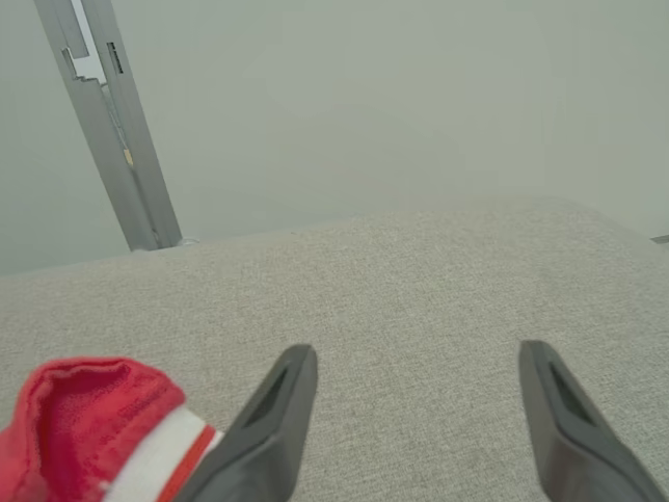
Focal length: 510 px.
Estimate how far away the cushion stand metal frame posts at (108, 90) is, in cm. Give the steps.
Actual span ≈ 8.1 cm
Opposite edges: (72, 103), (135, 82)
Span in pixels = √((135 - 72)² + (103 - 82)²) = 66 px
Distance = focal length × actual span / span in pixels = 510 × 8.1 / 66 = 62.6 cm
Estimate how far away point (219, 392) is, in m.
0.28
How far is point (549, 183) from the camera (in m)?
0.90
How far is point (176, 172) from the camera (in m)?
0.70
